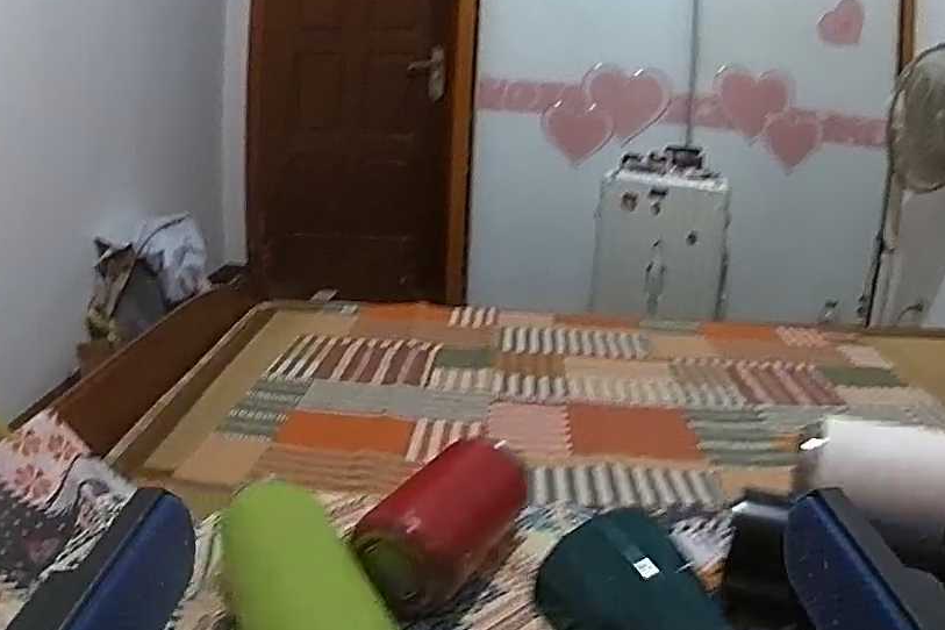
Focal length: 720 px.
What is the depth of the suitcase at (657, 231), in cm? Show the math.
Actual span ~ 36.7 cm
Endpoints: (596, 228), (726, 236)
Span in the image = sqrt((726 - 596)**2 + (236 - 228)**2) = 130 px
Depth = focal length * actual span / span in the image = 720 * 36.7 / 130 = 203.3 cm
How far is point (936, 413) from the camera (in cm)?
106.5
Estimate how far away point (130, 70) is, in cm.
195.9
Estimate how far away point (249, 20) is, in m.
2.739
